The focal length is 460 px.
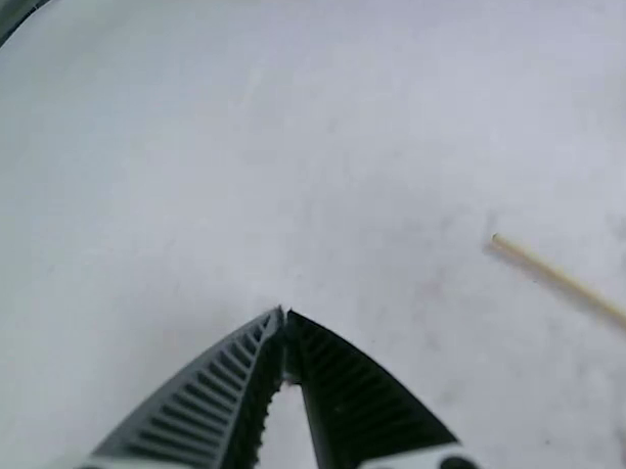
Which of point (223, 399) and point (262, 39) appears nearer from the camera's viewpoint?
point (223, 399)

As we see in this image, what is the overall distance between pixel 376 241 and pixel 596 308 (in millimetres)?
88

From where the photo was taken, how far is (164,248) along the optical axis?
8.82 inches

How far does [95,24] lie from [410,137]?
24.2 cm

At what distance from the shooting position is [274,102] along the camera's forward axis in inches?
10.12

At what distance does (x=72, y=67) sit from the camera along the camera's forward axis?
30.1cm

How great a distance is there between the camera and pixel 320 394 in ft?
0.335

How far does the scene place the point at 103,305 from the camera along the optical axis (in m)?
0.214

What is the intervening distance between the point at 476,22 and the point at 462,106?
6.1 centimetres

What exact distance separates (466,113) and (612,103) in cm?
6.6

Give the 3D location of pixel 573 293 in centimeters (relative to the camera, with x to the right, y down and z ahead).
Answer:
(10.1, 2.3, 18.6)

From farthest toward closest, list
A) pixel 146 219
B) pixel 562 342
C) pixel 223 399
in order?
pixel 146 219, pixel 562 342, pixel 223 399

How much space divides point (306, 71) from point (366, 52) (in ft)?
0.117

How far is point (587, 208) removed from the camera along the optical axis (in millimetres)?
202

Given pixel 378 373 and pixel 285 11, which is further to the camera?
pixel 285 11

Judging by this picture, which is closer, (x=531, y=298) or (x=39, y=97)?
(x=531, y=298)

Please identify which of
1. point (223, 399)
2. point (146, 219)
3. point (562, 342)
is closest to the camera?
point (223, 399)

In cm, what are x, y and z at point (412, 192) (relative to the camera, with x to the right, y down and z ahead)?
(4.6, -2.0, 21.7)

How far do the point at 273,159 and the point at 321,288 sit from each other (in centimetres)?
7.6

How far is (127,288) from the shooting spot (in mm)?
217

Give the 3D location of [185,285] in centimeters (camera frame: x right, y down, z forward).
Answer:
(-5.9, 2.4, 21.3)

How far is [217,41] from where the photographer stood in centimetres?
28.8

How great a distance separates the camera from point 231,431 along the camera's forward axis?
8.8 centimetres
